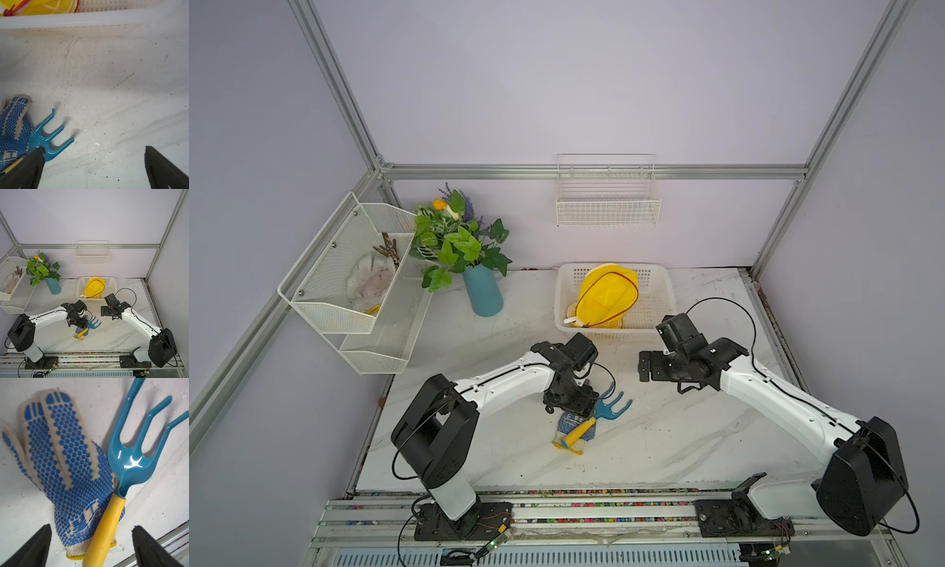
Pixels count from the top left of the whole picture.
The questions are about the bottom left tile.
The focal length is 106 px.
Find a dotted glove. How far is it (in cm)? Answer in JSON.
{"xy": [69, 469], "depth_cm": 8.9}
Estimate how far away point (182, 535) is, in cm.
22.7
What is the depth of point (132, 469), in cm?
13.4
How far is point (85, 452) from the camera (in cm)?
9.0
